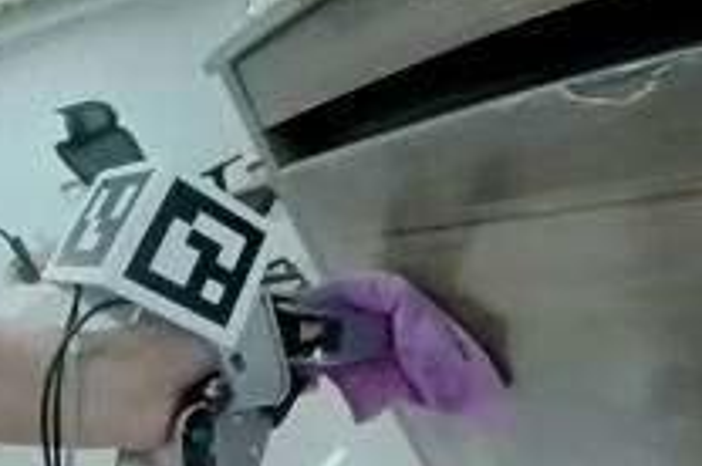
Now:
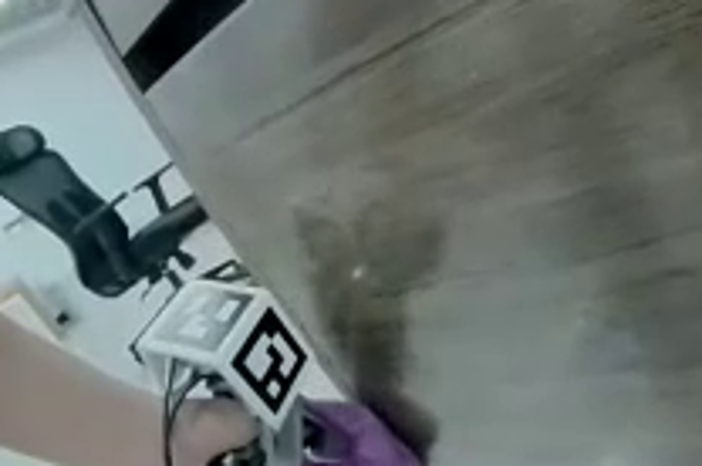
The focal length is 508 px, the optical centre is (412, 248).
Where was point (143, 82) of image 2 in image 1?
[281, 158]
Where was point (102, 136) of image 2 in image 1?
[173, 119]
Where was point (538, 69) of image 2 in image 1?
[696, 265]
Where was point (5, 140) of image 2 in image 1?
[78, 113]
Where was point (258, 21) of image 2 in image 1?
[423, 145]
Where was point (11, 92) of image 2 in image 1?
[86, 58]
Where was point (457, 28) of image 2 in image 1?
[629, 212]
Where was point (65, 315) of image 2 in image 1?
hidden
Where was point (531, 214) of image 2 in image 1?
[652, 372]
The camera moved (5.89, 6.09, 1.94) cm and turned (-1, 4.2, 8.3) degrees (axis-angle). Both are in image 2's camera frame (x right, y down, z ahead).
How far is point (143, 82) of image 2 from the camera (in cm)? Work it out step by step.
Same point in image 1: (281, 158)
Lens distortion: too large to triangulate
Depth by eye ≈ 32.3 cm
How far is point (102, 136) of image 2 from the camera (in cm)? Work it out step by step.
Same point in image 1: (173, 119)
Lens distortion: too large to triangulate
Depth by eye ≈ 426.5 cm
